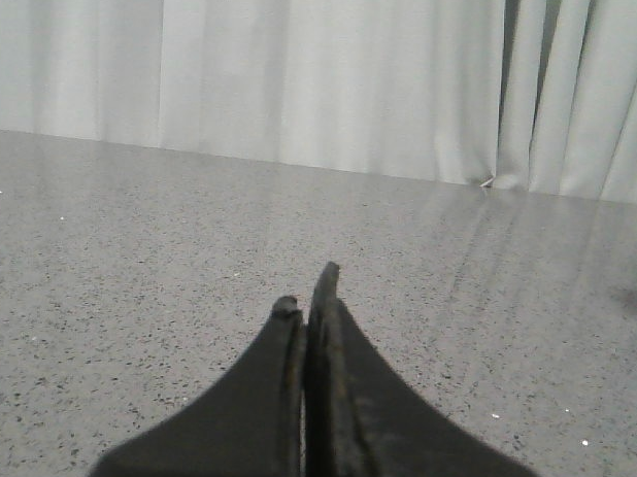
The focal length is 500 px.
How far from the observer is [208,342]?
30.1 centimetres

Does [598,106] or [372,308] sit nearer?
[372,308]

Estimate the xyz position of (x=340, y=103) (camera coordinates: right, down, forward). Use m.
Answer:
(0.033, -0.203, 0.752)

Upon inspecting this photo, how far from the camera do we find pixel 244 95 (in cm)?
74.5

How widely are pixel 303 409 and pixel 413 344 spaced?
23.6 centimetres

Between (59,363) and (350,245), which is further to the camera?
(350,245)

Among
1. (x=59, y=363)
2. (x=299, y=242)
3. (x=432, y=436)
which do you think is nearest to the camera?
(x=432, y=436)

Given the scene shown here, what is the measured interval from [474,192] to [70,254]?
1.875 ft

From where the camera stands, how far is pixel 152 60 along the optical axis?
0.724 metres

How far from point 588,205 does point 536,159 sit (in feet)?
0.334

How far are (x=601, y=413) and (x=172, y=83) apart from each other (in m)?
0.667

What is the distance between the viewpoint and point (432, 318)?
36.5 cm

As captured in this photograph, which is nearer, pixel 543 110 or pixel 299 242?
pixel 299 242

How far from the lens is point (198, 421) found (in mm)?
68

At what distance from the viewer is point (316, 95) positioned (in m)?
0.747

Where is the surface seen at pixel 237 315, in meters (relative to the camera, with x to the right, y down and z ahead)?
(-0.053, 0.051, 0.334)

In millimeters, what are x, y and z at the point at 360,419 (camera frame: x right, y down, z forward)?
(6, 25, 70)

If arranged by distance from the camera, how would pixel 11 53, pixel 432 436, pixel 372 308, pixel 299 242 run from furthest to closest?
pixel 11 53 > pixel 299 242 > pixel 372 308 > pixel 432 436

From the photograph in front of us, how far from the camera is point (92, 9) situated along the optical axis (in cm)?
69.7

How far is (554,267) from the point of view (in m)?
0.497

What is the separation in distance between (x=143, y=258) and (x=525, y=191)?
2.061 ft

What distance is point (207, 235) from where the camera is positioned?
0.464m

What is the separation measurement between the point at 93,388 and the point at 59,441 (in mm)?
36
